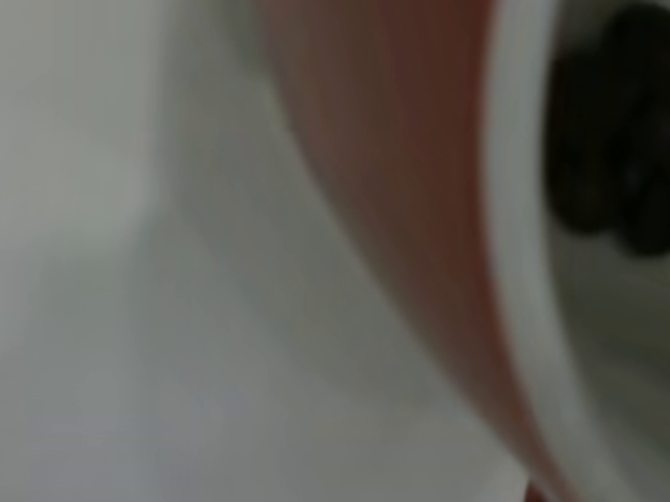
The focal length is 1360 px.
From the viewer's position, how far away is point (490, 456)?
19.3 centimetres

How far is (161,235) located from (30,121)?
2.2cm

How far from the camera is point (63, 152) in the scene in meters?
0.172

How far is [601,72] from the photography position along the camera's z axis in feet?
0.581

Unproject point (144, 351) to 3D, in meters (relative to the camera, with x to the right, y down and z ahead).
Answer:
(-0.025, 0.013, 0.182)

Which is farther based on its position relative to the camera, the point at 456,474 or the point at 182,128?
the point at 456,474

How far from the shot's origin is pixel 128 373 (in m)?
0.183

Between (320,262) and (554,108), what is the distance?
0.120ft

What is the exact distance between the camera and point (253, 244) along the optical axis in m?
0.178

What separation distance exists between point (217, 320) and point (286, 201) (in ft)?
0.062

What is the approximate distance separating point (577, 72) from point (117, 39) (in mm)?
59

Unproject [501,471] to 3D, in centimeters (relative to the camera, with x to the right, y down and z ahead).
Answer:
(2.4, 3.1, 19.4)

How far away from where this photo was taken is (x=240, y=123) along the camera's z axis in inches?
6.80

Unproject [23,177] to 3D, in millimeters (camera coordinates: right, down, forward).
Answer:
(-39, -9, 173)

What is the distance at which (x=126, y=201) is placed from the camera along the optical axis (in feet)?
0.574

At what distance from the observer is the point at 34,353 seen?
181 millimetres

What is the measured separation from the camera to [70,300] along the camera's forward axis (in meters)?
0.179

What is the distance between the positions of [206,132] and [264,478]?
1.99 inches

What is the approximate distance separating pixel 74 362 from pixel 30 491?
0.067 feet
